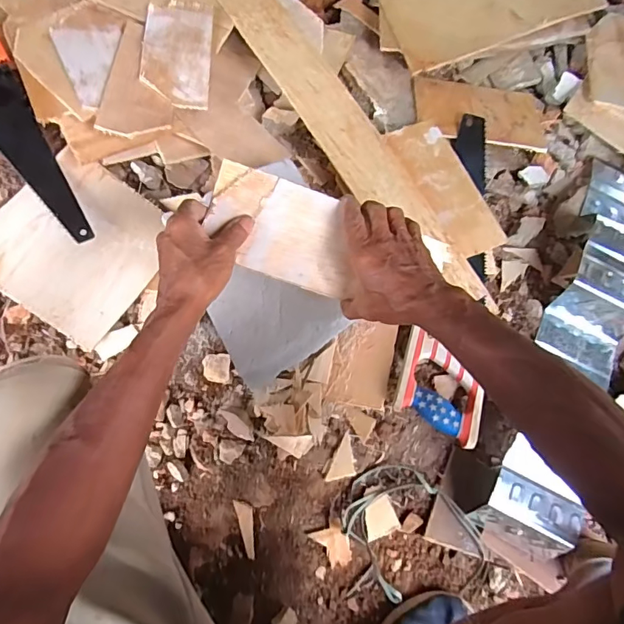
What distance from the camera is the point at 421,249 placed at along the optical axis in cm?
48.9

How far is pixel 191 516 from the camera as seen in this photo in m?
0.662

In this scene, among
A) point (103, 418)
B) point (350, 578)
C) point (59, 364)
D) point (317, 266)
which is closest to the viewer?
point (103, 418)

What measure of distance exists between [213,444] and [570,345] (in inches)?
21.11

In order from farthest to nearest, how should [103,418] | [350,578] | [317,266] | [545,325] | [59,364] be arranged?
1. [545,325]
2. [350,578]
3. [317,266]
4. [59,364]
5. [103,418]

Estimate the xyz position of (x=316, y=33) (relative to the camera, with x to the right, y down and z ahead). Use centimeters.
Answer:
(0.8, -48.0, 81.8)

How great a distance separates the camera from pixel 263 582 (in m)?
0.618

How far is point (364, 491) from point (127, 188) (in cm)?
56.0

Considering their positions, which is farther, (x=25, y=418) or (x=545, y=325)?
(x=545, y=325)

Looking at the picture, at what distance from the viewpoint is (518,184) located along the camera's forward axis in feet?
2.580

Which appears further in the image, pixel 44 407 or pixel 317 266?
pixel 317 266

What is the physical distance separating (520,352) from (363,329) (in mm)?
323

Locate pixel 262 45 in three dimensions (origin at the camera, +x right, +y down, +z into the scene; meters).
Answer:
(-0.080, -0.430, 0.765)

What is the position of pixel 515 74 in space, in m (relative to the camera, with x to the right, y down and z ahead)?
(0.375, -0.438, 0.874)

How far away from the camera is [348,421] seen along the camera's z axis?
2.205 ft

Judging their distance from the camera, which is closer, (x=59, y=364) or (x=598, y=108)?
(x=59, y=364)

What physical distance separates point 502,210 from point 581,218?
0.418ft

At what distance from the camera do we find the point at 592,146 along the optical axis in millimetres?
814

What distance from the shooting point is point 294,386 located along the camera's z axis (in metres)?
0.667

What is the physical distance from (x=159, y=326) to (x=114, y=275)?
33.4 cm

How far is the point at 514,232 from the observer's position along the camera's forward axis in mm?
752

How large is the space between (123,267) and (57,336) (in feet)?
0.455

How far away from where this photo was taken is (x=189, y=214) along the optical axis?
0.451m
